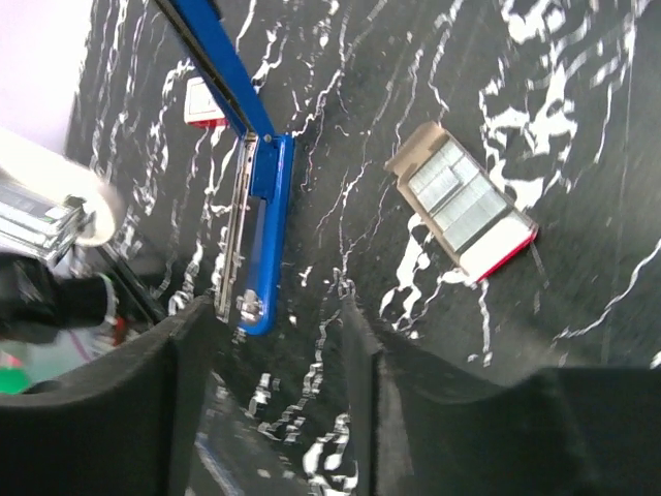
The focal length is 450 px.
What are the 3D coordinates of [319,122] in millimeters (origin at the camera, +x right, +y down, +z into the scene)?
(-8, -87, 312)

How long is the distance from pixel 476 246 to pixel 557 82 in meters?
0.085

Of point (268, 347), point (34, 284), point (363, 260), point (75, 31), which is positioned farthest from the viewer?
point (75, 31)

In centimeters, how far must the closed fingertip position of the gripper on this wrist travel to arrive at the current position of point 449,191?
13.0

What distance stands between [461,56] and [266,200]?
158mm

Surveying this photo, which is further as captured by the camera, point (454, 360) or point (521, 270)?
point (454, 360)

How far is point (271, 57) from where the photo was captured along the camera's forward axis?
0.344m

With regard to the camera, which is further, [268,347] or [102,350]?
[102,350]

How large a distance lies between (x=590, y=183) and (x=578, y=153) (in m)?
0.015

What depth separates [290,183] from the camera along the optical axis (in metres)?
0.329

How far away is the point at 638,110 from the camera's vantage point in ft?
0.646

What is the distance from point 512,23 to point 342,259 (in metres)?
0.161

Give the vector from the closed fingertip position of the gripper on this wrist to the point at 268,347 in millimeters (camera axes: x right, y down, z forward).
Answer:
(-30, 58, 194)

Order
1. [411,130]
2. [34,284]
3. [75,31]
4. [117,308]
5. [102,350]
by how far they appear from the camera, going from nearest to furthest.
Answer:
[411,130], [34,284], [117,308], [102,350], [75,31]

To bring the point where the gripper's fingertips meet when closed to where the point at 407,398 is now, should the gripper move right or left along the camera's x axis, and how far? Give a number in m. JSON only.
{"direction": "right", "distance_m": 0.029}

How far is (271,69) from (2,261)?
12.53 inches

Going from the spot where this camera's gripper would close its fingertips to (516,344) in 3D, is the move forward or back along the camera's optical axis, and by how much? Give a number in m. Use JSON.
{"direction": "forward", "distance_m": 0.078}

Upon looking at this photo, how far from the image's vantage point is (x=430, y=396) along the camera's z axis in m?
0.062

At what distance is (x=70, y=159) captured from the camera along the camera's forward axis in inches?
24.18

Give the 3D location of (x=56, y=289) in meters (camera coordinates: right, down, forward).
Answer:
(-0.283, 0.043, 0.440)

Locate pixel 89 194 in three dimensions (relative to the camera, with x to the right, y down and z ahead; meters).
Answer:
(-0.075, -0.016, 0.133)

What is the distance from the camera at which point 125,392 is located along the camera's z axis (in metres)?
0.070

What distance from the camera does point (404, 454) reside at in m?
0.066

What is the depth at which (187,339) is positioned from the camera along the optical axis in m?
0.109

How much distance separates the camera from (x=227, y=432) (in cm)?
37.6

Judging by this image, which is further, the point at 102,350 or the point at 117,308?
the point at 102,350

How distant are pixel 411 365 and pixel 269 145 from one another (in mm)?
255
